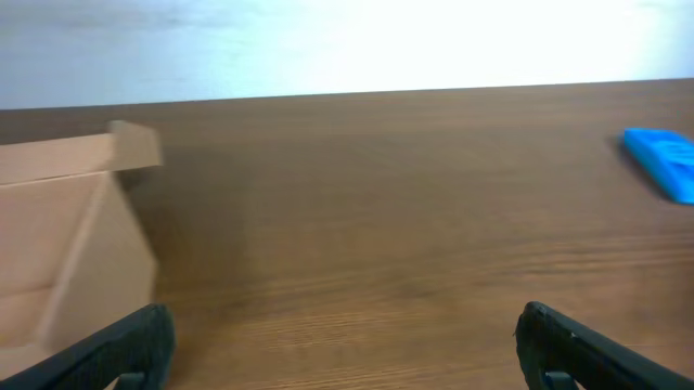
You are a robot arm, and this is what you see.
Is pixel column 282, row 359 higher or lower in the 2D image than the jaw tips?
Lower
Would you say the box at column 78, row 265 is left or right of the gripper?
Left
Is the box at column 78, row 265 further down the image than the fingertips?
No
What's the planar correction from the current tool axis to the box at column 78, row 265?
Left 145mm and down 44mm
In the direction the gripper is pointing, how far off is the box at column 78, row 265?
81mm
